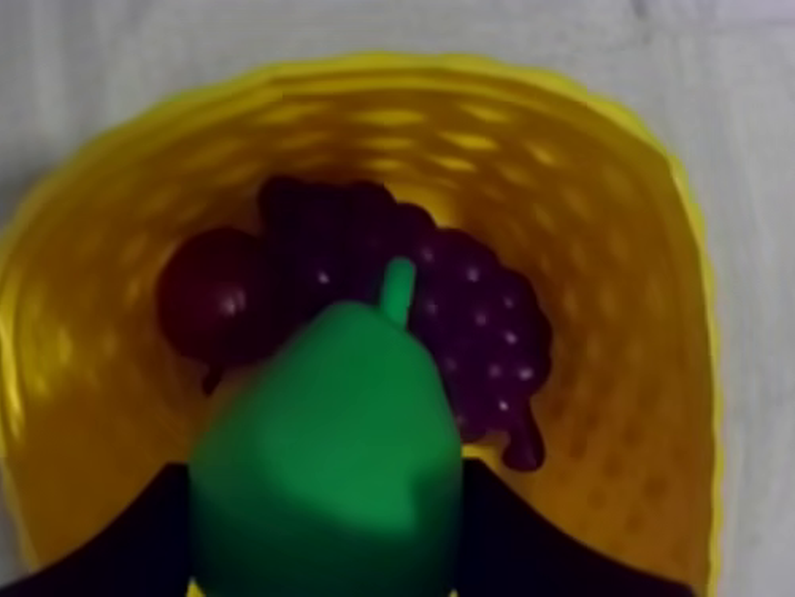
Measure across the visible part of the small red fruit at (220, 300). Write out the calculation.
Actual size: about 4.6 cm
Edge pixels: (166, 339), (270, 267)
Size in pixels = sqrt((270 - 166)^2 + (339 - 267)^2) = 126 px
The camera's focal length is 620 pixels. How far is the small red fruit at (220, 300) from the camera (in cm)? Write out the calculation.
Depth = focal length * actual size / size in pixels = 620 * 4.6 / 126 = 22.6 cm
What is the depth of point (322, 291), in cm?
20.2
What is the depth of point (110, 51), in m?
0.249
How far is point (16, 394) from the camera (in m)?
0.159
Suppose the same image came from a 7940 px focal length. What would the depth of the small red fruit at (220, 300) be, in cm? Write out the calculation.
Depth = focal length * actual size / size in pixels = 7940 * 4.6 / 126 = 289.9 cm
